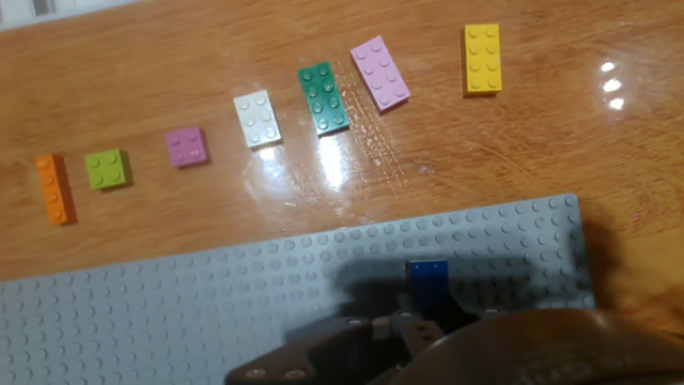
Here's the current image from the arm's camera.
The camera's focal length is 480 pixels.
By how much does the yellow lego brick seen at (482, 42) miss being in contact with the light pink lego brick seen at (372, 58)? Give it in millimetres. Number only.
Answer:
27
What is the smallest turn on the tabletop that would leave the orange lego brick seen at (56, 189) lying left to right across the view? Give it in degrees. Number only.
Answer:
76
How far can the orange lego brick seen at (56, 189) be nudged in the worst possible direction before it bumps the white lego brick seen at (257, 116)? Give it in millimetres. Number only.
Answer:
84
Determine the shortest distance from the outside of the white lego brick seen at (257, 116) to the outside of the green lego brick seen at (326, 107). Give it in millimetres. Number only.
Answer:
16
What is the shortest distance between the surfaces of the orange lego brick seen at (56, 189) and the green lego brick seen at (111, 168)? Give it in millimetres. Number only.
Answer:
12
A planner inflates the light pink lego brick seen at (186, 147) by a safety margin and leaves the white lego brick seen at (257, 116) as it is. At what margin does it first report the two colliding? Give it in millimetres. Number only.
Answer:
18
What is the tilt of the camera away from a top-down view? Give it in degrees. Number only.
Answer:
3
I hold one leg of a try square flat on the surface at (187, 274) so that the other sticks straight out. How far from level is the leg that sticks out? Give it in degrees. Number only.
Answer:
89
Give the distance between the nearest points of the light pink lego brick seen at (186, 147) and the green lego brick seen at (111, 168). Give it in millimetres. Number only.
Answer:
20
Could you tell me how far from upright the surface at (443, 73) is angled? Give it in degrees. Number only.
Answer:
90
